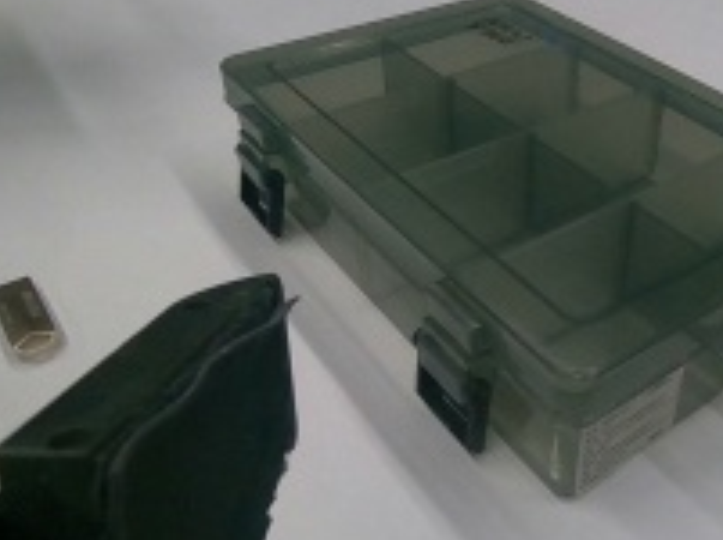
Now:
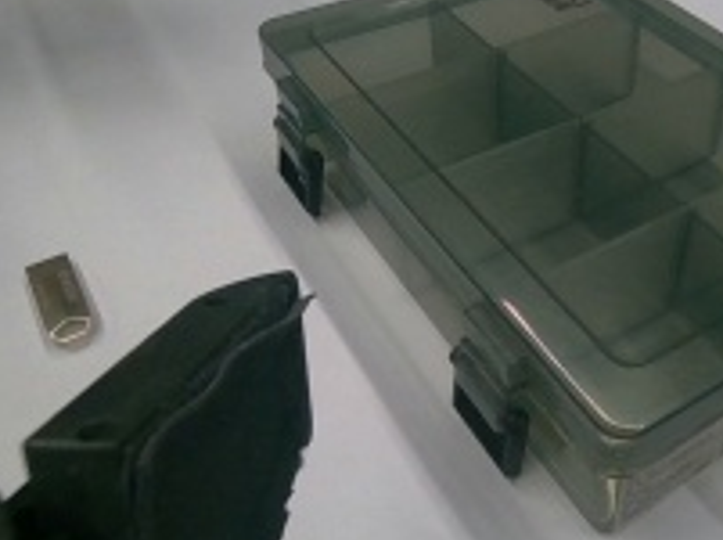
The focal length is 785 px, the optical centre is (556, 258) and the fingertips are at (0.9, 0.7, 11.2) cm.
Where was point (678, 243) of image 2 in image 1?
[623, 228]
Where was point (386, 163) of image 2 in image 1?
[349, 170]
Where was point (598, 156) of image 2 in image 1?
[546, 161]
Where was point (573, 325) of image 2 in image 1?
[530, 294]
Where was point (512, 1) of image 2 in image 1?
[460, 38]
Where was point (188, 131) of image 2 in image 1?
[148, 167]
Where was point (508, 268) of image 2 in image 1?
[468, 251]
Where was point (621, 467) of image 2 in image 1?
[578, 415]
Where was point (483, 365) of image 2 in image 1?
[446, 339]
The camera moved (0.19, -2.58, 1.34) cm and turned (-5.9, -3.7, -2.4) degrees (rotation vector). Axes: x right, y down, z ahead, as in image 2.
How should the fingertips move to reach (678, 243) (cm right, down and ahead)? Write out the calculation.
Same point in image 1: (623, 228)
Lens distortion: small
Corrected for the turn = (623, 228) rotated by (5.9, 3.7, 2.4) degrees = (678, 150)
Parallax in y = 150 - 243 = -93 px
Pixels from centre = 150 - 258 = -108 px
Depth = (focal length * move down - pixels from centre * move ahead) / parallax = (785 * (-2.58) - (-108) * 1.34) / (-93) = (-2025.3 - (-144.72)) / (-93) = -1880.58 / (-93) = 20.2 cm
Right of the camera = (x - centre x) * depth / focal length = (678 - 556) * 20.2 / 785 = 3.1 cm
Down from the camera = (y - centre y) * depth / focal length = (243 - 258) * 20.2 / 785 = -0.4 cm
From the fingertips = (right, down, depth) - fingertips = (3.1, -0.4, 20.2) - (0.9, 0.7, 11.2) = (2.2, -1.1, 9.0) cm
If I closed now, would that point be between the fingertips? no
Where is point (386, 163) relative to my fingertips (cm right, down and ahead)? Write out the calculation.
Same point in image 1: (349, 170)
Lens distortion: small
Corrected for the turn = (349, 170) rotated by (5.9, 3.7, 2.4) degrees = (405, 81)
Parallax in y = 81 - 163 = -82 px
Pixels from centre = 81 - 258 = -177 px
Depth = (focal length * move down - pixels from centre * move ahead) / parallax = (785 * (-2.58) - (-177) * 1.34) / (-82) = (-2025.3 - (-237.18)) / (-82) = -1788.12 / (-82) = 21.8 cm
Right of the camera = (x - centre x) * depth / focal length = (386 - 556) * 21.8 / 785 = -4.7 cm
Down from the camera = (y - centre y) * depth / focal length = (163 - 258) * 21.8 / 785 = -2.6 cm
From the fingertips = (right, down, depth) - fingertips = (-4.7, -2.6, 21.8) - (0.9, 0.7, 11.2) = (-5.6, -3.3, 10.6) cm
If I closed now, would that point be between the fingertips? no
